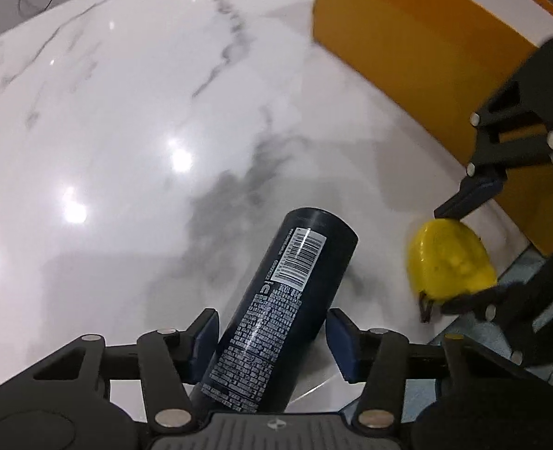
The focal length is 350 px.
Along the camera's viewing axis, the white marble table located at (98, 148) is 0.223 m out.
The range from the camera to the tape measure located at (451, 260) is 0.173 m.
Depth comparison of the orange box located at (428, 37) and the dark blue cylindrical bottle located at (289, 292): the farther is the orange box.
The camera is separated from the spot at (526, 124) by 0.122 m.
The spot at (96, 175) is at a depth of 0.212 m.
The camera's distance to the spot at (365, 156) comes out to 0.234 m.
